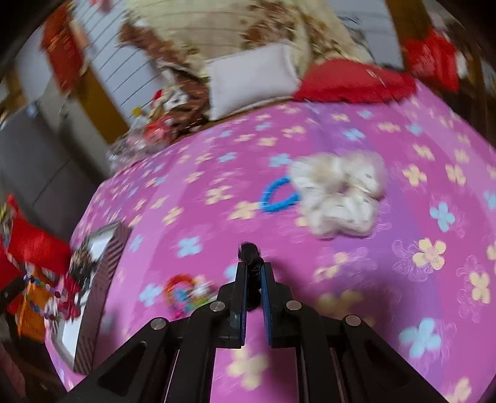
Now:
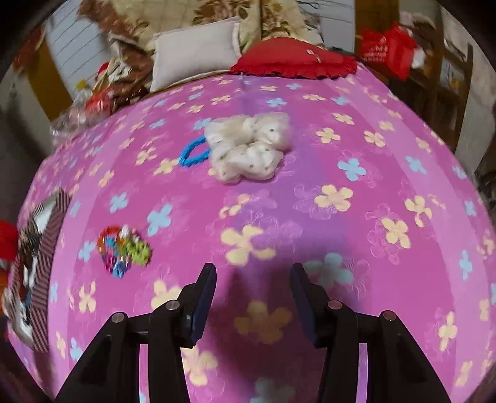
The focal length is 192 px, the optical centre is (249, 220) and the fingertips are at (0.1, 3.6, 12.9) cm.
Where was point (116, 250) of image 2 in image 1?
[188, 306]
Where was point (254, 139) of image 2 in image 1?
[347, 184]
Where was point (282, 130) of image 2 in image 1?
[378, 176]
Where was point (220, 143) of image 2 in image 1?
[311, 190]
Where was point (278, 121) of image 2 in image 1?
[372, 165]
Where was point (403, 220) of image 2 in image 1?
[486, 272]
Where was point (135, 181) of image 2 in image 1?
[208, 224]
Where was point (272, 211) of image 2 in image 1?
[372, 274]
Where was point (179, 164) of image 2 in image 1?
[260, 209]
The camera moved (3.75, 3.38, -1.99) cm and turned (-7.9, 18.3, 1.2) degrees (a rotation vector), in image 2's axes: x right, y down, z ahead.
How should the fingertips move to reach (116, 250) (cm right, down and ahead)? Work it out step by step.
In image 1: (188, 306)
Lens distortion: too large to triangulate
Depth: about 18.2 cm
Right of the camera: about -15.6 cm
Down from the camera: about 3.6 cm
From the fingertips = (right, down, depth) - fingertips = (-15.6, 3.6, 18.2) - (0.1, 3.6, 12.9) = (-15.7, 0.0, 5.3) cm
Between the fingers? no
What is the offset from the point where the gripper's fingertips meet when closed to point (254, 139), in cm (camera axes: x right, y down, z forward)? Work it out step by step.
In image 1: (347, 184)
Lens distortion: too large to triangulate
Depth: about 22.2 cm
Right of the camera: about 0.6 cm
Down from the camera: about -10.0 cm
From the fingertips = (right, down, depth) - fingertips = (0.6, -10.0, 22.2) - (0.1, 3.6, 12.9) = (0.5, -13.6, 9.3) cm
Between the fingers? no
